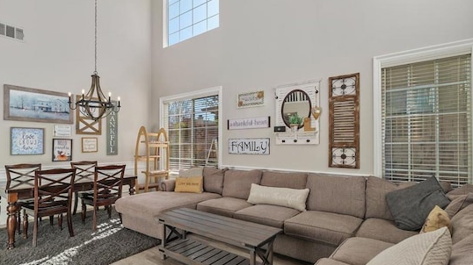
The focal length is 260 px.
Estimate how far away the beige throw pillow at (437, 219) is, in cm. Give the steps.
Opposite edges: (420, 230), (451, 230)
Real span ≈ 22.7 cm
Span in pixels = 451 - 420 = 31 px
Depth = focal length × real span / span in pixels = 260 × 22.7 / 31 = 190.4 cm
